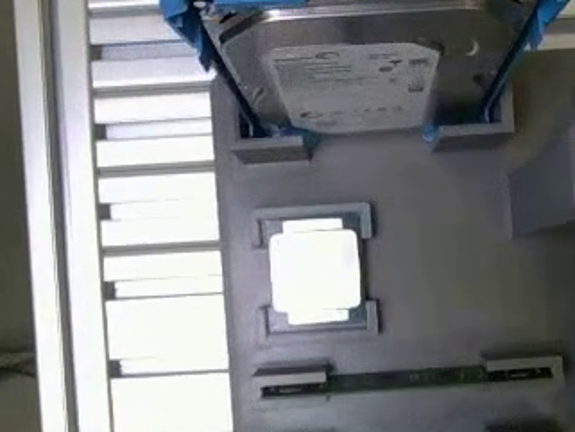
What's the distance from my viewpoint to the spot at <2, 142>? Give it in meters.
1.250 m
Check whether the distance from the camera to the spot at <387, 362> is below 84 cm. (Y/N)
Y
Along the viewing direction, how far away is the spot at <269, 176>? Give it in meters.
0.354 m
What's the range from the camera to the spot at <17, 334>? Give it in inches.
48.2 in
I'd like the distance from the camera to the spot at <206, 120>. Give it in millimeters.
369 mm
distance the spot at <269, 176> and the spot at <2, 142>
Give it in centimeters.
101.3 cm
